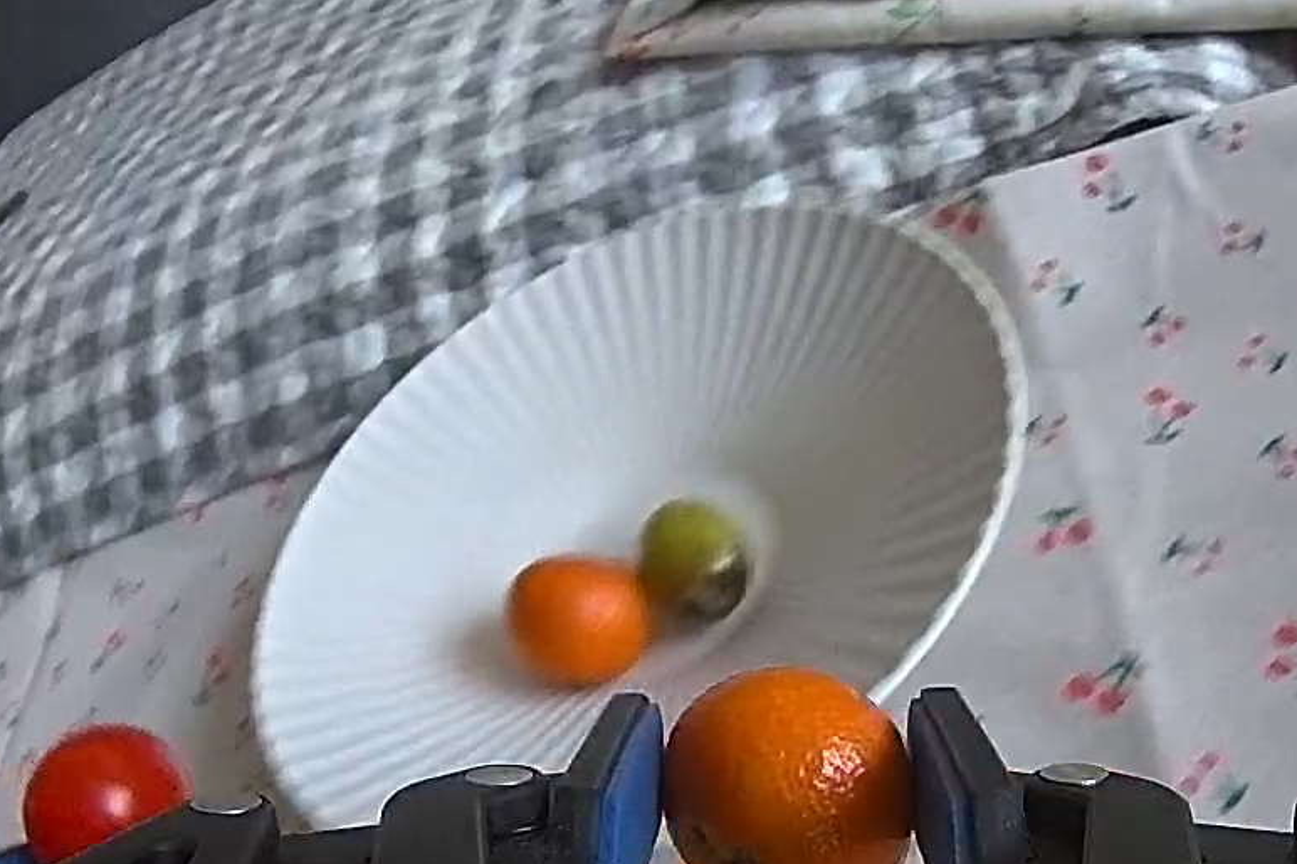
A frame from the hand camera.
Query: Which direction, left or right, is a sideways-moving arm going if it passes over the red tomato at (110, 779) before the small orange fruit at (577, 611)? Answer in JSON.
Result: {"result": "right"}
Query: Moving straight from the camera at a steady speed, which of the small orange fruit at (577, 611) or the red tomato at (110, 779) would be reached later? Answer in JSON.
Result: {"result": "the small orange fruit"}
Query: If the wrist camera rolled 180 degrees about its lens axis, on which side of the red tomato at (110, 779) would the small orange fruit at (577, 611) appear, right or left? Answer in JSON.
Result: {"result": "left"}
